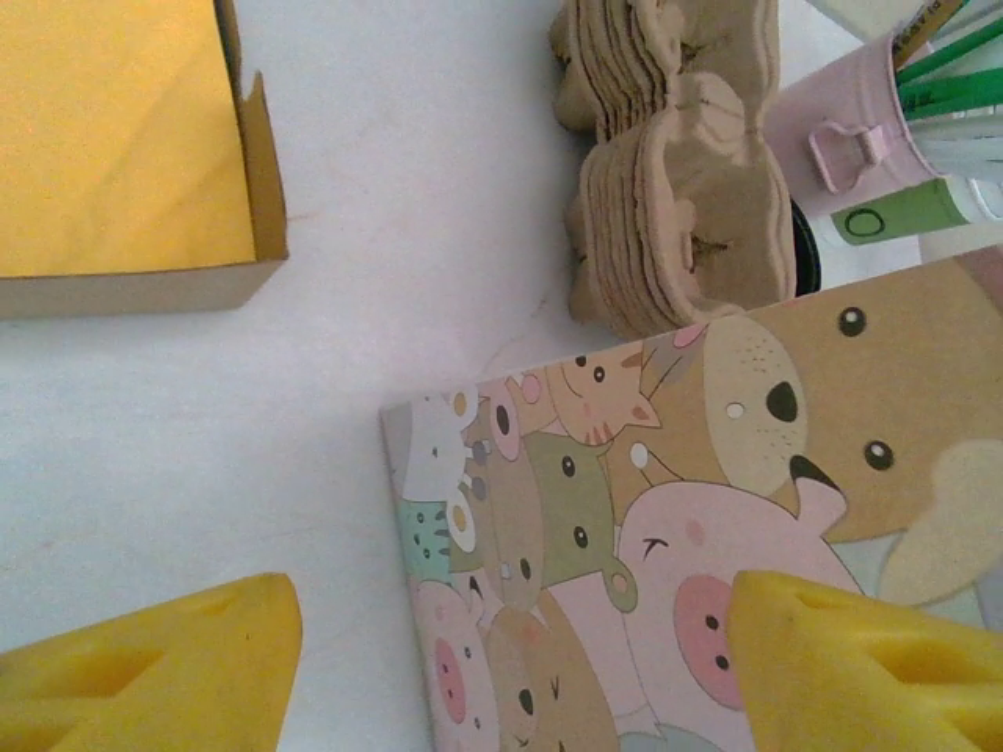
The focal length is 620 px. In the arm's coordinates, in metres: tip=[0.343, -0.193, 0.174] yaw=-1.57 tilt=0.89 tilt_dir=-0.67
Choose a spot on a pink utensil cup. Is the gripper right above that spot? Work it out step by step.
Pink utensil cup: pixel (854, 132)
Going straight down, the gripper lands at: (242, 549)
Error right in the picture ≈ 0.287 m
Error up in the picture ≈ 0.219 m
Picture right, in the arm's axes = (cos(yaw), sin(yaw)) = (cos(-1.57), sin(-1.57)) = (0.001, -1.000)
Picture up, in the arm's axes = (-sin(yaw), cos(yaw)) = (1.000, 0.001)
Move = error right × picture right + error up × picture up = 0.287 × (0.001, -1.000) + 0.219 × (1.000, 0.001) = (0.219, -0.287) m
Target = tip + move = (0.343, -0.193) + (0.219, -0.287) = (0.562, -0.480) m
Distance to move = √(0.219² + (-0.287)²) = 0.361 m
Lined up (within 0.02 m)? 0.361 ≥ 0.02, so no
